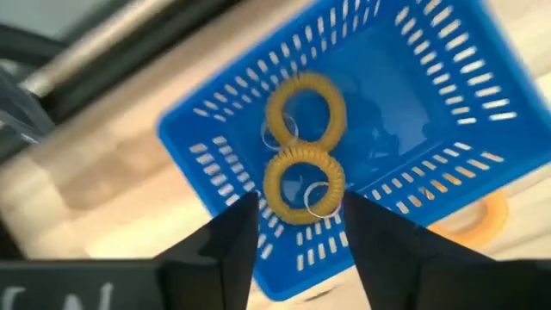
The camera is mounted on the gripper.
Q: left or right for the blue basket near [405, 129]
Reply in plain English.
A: Aligning the TCP with the blue basket near [405, 129] requires a shift to the right.
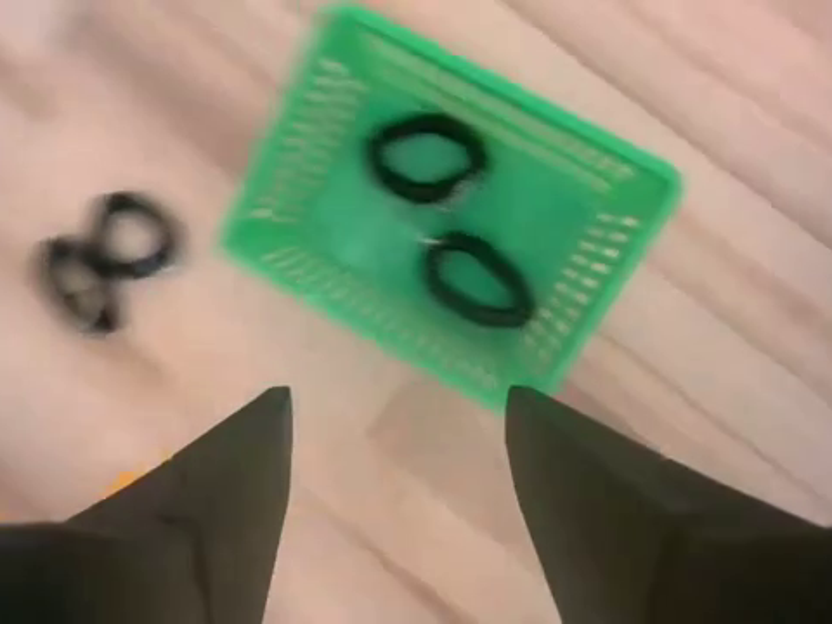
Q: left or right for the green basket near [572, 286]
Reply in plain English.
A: Aligning the TCP with the green basket near [572, 286] requires a shift to the right.
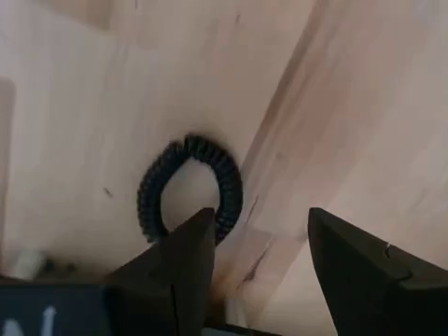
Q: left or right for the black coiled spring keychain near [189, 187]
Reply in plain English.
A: Aligning the TCP with the black coiled spring keychain near [189, 187] requires a shift to the left.
